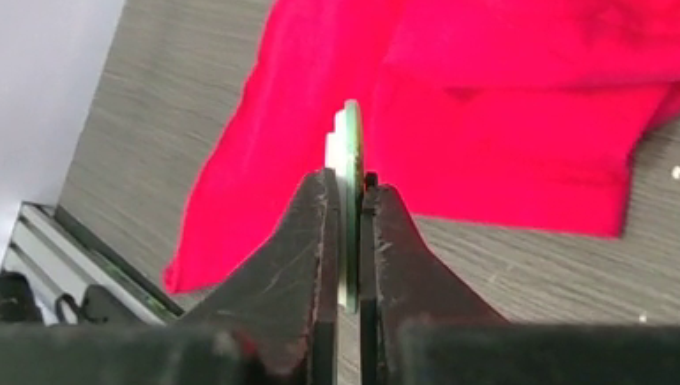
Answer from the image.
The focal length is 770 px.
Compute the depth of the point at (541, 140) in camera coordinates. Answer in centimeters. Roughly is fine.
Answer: 34cm, roughly.
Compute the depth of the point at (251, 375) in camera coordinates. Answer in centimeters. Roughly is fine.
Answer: 4cm, roughly.
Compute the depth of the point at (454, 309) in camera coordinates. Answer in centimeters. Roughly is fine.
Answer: 8cm, roughly.
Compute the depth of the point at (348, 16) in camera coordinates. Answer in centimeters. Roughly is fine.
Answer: 44cm, roughly.
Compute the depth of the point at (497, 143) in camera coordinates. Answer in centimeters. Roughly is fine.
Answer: 37cm, roughly.
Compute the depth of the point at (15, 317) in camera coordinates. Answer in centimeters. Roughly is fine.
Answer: 51cm, roughly.
